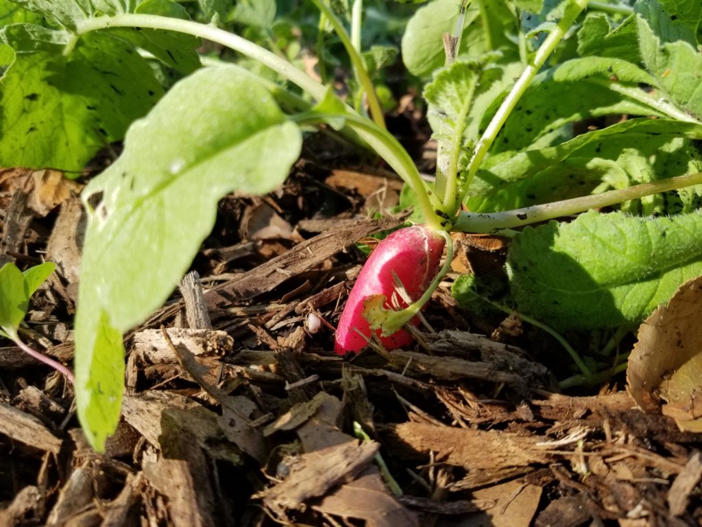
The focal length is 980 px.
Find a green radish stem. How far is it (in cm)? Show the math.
Position in the image: (291, 75)
Opposite edges: (89, 19), (440, 207)
Apparent size = √((440 - 89)² + (207 - 19)²) = 398 px
Physical size ≈ 11.0 cm
Distance from the camera = focal length · physical size / apparent size = 980 · 11.0 / 398 = 27.1 cm
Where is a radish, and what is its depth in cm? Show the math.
Position in the image: (382, 285)
Opposite edges: (341, 354), (431, 229)
Apparent size = √((431 - 341)² + (354 - 229)²) = 154 px
Physical size ≈ 4.1 cm
Distance from the camera = focal length · physical size / apparent size = 980 · 4.1 / 154 = 26.1 cm
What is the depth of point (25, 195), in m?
0.321
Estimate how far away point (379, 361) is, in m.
0.257
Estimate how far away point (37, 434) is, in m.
0.239
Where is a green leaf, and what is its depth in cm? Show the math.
Position in the image: (171, 204)
Opposite edges: (78, 406), (249, 75)
Apparent size = √((249 - 78)² + (406 - 75)²) = 373 px
Physical size ≈ 7.9 cm
Distance from the camera = focal length · physical size / apparent size = 980 · 7.9 / 373 = 20.8 cm
